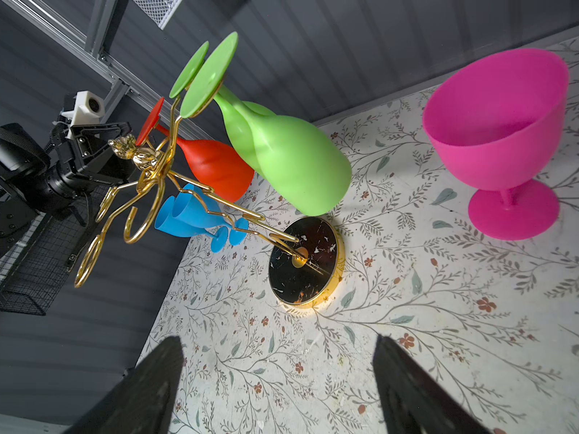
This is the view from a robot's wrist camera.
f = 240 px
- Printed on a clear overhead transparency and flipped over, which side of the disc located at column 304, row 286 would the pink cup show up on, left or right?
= left
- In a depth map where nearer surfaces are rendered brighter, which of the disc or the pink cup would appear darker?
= the disc
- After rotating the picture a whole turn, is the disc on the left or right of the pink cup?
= left
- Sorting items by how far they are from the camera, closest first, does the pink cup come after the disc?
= no
